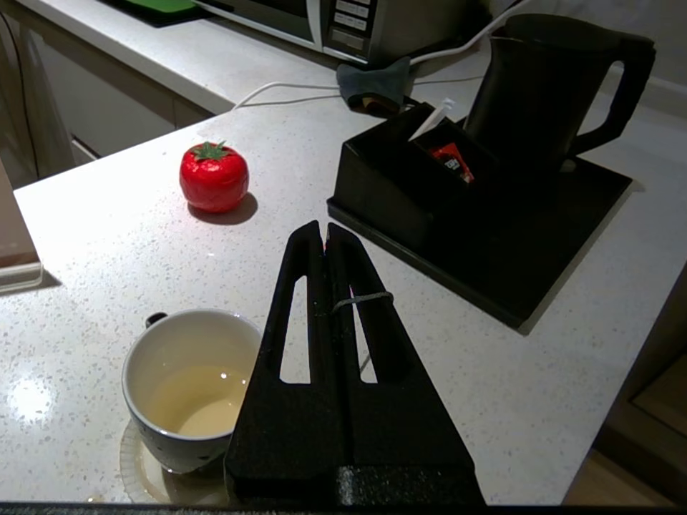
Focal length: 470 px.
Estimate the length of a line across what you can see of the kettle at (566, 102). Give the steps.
Real size ≈ 17.6 cm
Endpoints: (484, 78), (627, 120)
Size in pixels = sqrt((627 - 484)^2 + (120 - 78)^2) = 149 px
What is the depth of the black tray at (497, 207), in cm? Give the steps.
Real size ≈ 26.0 cm
Endpoints: (370, 129), (575, 255)
Size in pixels = sqrt((575 - 370)^2 + (255 - 129)^2) = 241 px
Distance = focal length * real size / size in pixels = 470 * 26.0 / 241 = 50.7 cm
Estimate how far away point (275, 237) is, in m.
0.505
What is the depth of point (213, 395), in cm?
33.1
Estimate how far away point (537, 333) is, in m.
0.433
